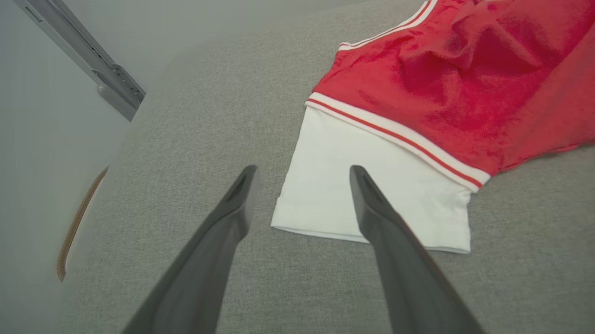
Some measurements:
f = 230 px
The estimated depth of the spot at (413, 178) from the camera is 174 mm.
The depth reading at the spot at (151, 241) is 195 mm.
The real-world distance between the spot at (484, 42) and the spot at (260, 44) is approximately 276 mm.
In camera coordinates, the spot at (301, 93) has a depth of 250 mm.
